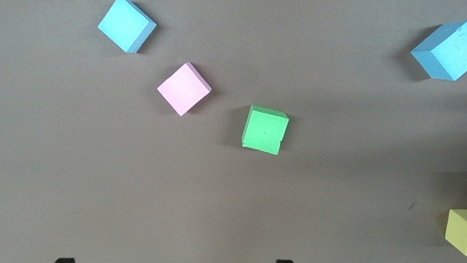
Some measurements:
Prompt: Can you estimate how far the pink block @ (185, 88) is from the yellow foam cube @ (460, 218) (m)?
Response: 0.524 m

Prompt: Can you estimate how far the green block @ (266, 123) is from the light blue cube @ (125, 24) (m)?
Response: 0.269 m

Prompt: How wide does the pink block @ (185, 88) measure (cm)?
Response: 6.5 cm

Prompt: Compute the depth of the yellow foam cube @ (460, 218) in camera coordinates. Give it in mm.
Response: 582 mm

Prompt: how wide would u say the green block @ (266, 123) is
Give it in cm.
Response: 6.3 cm

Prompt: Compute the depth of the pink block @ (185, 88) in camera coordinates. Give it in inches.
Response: 21.2 in

